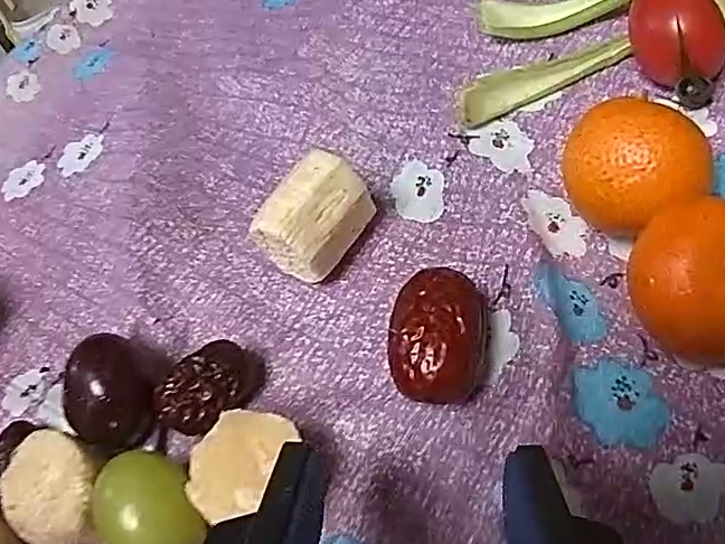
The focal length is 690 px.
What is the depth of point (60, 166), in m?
0.256
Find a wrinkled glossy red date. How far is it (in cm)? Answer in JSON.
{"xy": [436, 317], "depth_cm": 14.7}
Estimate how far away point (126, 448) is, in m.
0.158
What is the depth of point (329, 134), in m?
0.213
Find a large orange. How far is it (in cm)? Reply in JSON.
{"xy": [704, 271], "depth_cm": 12.6}
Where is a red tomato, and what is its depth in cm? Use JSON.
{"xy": [672, 19], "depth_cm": 17.3}
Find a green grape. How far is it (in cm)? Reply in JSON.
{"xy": [144, 519], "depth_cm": 13.4}
